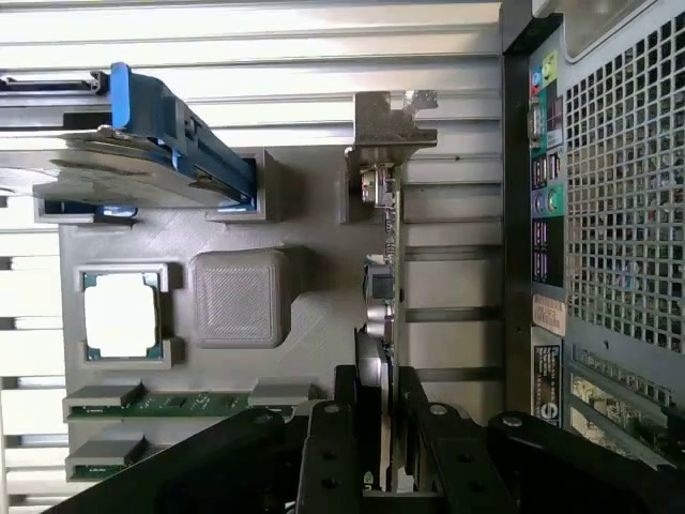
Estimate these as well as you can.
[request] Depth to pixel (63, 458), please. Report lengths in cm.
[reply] Measured from the camera, pixel (63, 458) is 27.9 cm away.
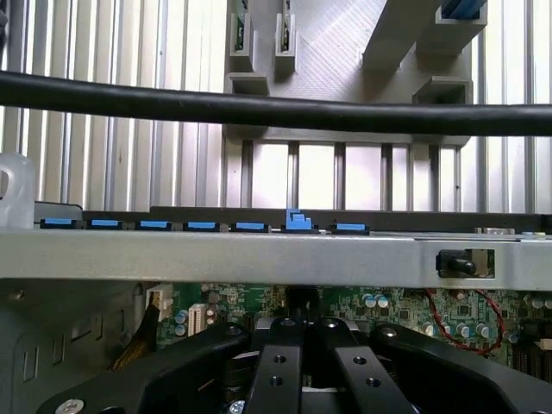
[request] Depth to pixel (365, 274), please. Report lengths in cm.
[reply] Measured from the camera, pixel (365, 274) is 11.3 cm away.
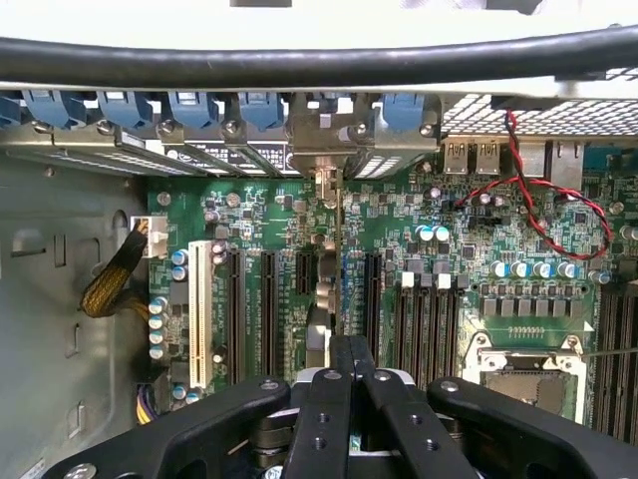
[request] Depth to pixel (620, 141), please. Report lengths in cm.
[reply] Measured from the camera, pixel (620, 141) is 20.1 cm away.
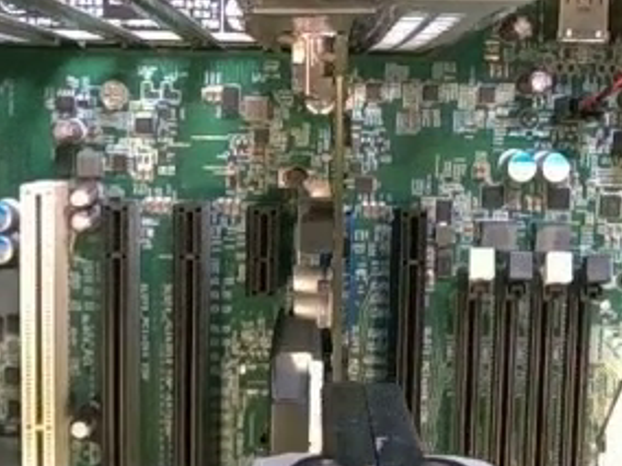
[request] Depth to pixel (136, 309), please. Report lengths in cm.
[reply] Measured from the camera, pixel (136, 309) is 24.6 cm away.
